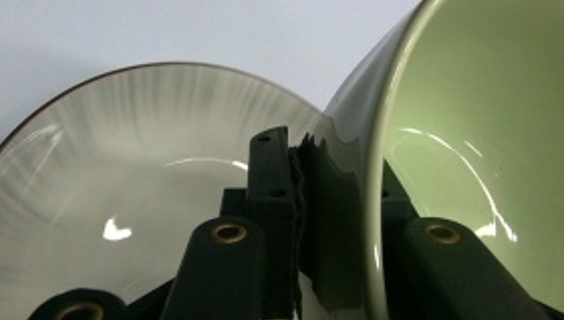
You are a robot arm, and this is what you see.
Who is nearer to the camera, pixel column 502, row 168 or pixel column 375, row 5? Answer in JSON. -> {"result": "pixel column 502, row 168"}
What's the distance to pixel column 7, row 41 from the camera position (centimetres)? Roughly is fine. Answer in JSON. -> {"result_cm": 17}
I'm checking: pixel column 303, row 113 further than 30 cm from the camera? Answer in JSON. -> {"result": false}
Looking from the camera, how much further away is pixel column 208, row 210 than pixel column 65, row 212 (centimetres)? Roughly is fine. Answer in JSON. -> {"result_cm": 4}
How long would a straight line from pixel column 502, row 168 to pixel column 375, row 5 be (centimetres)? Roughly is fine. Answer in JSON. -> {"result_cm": 23}
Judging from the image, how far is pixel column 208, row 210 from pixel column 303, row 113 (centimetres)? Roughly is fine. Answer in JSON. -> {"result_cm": 6}
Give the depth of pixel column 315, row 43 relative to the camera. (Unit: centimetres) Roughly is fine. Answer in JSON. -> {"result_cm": 29}
